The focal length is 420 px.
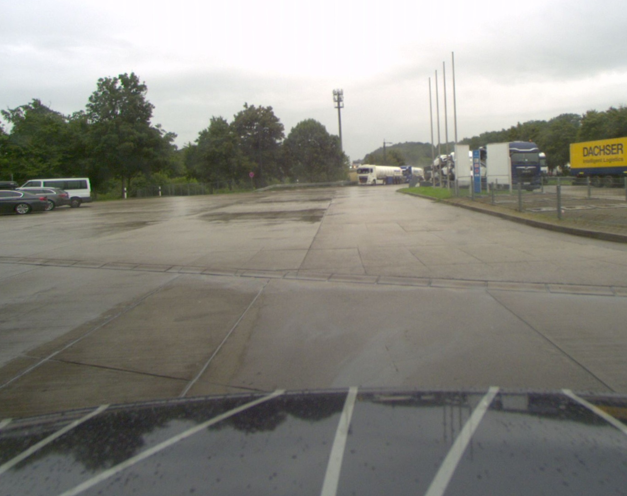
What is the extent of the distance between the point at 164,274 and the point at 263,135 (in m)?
53.1

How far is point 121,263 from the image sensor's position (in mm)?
9113

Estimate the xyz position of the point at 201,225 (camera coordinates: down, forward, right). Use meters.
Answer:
(-0.87, 15.66, -4.00)

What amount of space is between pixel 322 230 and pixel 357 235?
5.26 ft

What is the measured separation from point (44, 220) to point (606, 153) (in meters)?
38.0

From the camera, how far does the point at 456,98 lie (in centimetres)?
2679

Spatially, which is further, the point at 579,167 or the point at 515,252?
the point at 579,167

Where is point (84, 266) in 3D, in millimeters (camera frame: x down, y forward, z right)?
(306, 8879, -4457)

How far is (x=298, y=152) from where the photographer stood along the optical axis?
6298cm

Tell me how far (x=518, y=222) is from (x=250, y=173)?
47940 mm

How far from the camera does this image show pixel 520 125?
72156 mm

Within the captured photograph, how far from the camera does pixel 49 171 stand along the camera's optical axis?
3988 centimetres

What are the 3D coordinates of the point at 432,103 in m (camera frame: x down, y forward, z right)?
(-12.55, 34.05, 10.45)

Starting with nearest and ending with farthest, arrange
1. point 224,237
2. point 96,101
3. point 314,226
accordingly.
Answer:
point 224,237 → point 314,226 → point 96,101

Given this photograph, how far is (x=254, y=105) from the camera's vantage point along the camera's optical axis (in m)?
61.4

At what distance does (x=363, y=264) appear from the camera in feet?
25.8

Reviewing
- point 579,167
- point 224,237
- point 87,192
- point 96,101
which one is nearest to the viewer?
point 224,237

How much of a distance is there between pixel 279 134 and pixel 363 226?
157 ft

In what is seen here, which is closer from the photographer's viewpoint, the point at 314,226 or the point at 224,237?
the point at 224,237

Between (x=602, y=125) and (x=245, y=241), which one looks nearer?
(x=245, y=241)

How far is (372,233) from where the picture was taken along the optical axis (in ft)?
38.9

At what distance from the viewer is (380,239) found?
34.8 ft

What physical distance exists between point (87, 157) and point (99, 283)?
4214cm
